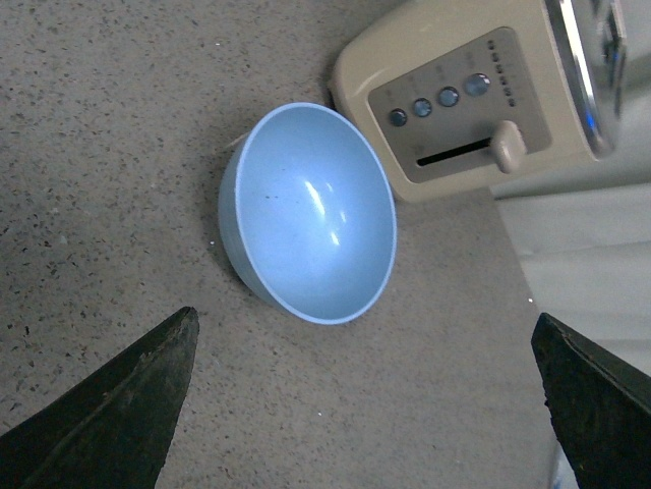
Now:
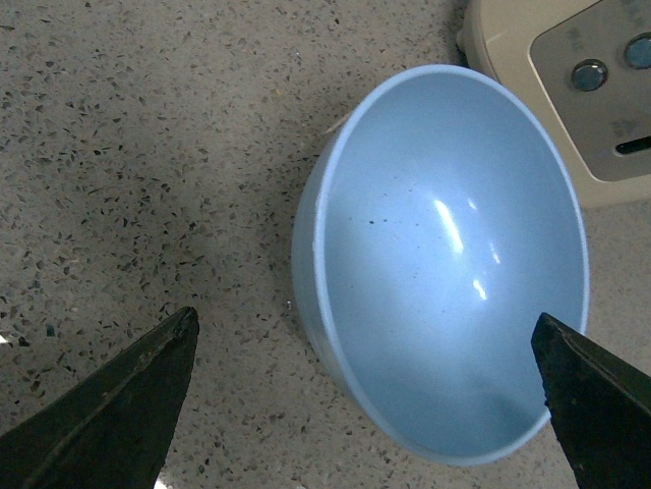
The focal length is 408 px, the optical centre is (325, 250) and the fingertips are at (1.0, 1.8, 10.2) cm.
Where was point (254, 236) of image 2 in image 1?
[191, 197]
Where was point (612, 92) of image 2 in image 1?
[410, 128]
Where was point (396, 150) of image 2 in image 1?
[282, 152]
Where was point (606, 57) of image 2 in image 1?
[405, 108]
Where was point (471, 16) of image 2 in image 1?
[335, 73]
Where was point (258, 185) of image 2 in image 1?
[194, 165]
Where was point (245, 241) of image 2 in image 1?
[185, 200]
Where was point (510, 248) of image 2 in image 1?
[352, 215]
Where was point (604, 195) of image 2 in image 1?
[416, 192]
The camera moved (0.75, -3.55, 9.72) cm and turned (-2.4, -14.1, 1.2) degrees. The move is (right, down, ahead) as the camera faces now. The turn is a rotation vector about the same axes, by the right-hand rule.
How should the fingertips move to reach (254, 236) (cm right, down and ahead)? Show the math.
In image 1: (191, 197)
Lens distortion: small
Without the rotation = (191, 197) rotated by (2.4, 14.1, -1.2) degrees = (294, 184)
Disparity in y = 184 - 236 = -52 px
Pixels from centre = 184 - 250 = -66 px
Depth = (focal length * move down - pixels from centre * move ahead) / disparity = (408 * (-3.55) - (-66) * 9.72) / (-52) = (-1448.4 - (-641.52)) / (-52) = -806.88 / (-52) = 15.5 cm
Right of the camera = (x - centre x) * depth / focal length = (254 - 325) * 15.5 / 408 = -2.7 cm
Down from the camera = (y - centre y) * depth / focal length = (236 - 250) * 15.5 / 408 = -0.5 cm
Offset = (right, down, depth) - fingertips = (-2.7, -0.5, 15.5) - (1.0, 1.8, 10.2) = (-3.7, -2.3, 5.3) cm
Between the fingers? no
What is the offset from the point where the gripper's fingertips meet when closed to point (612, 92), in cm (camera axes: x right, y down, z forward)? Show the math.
In image 1: (410, 128)
Lens distortion: small
Without the rotation = (410, 128) rotated by (2.4, 14.1, -1.2) degrees = (522, 94)
Disparity in x = 522 - 612 = -90 px
Pixels from centre = 522 - 325 = 197 px
Depth = (focal length * move right - pixels from centre * move ahead) / disparity = (408 * 0.75 - 197 * 9.72) / (-90) = (306 - 1914.84) / (-90) = -1608.84 / (-90) = 17.9 cm
Right of the camera ≈ 12.8 cm
Down from the camera ≈ -7.0 cm
Offset = (right, down, depth) - fingertips = (12.8, -7.0, 17.9) - (1.0, 1.8, 10.2) = (11.8, -8.8, 7.7) cm
Between the fingers? no
